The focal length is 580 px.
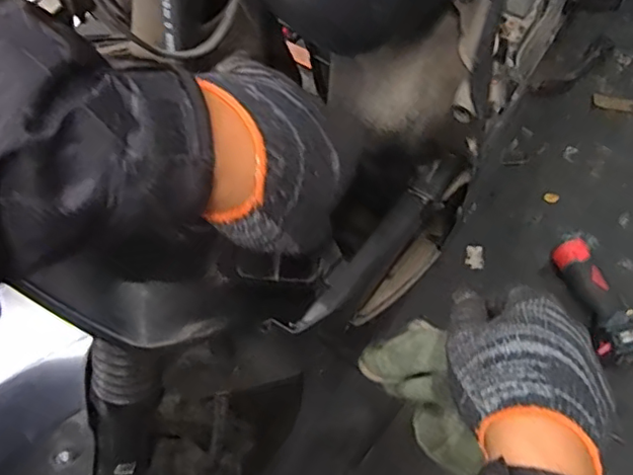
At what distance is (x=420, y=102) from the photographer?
1.094 ft

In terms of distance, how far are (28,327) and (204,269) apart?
8.93 inches

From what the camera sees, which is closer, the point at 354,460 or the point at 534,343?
the point at 534,343

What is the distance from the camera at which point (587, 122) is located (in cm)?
101.1

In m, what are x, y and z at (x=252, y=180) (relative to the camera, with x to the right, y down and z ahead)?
(-0.026, -0.024, 0.247)

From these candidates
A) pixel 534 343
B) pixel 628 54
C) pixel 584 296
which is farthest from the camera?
pixel 628 54

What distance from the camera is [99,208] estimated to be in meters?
0.216

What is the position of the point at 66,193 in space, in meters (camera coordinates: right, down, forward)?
(-0.084, -0.015, 0.207)

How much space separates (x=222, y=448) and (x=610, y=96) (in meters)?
0.907

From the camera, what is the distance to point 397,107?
347 mm

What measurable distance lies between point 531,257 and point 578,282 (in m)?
0.103

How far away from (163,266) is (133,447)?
0.764 feet

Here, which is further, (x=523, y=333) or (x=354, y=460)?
(x=354, y=460)

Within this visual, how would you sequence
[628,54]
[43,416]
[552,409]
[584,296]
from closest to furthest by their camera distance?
[552,409] → [43,416] → [584,296] → [628,54]

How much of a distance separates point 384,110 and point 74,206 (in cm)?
20.2

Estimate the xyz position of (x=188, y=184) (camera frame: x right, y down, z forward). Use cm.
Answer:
(-4.6, -2.0, 22.0)

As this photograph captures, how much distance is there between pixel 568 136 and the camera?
100.4 centimetres

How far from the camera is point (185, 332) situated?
0.342 metres

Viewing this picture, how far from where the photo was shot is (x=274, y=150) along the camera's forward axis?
0.820 feet

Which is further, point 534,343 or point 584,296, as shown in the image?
point 584,296

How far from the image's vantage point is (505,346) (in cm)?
32.2

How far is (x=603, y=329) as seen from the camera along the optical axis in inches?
31.88

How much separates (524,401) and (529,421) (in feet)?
0.033
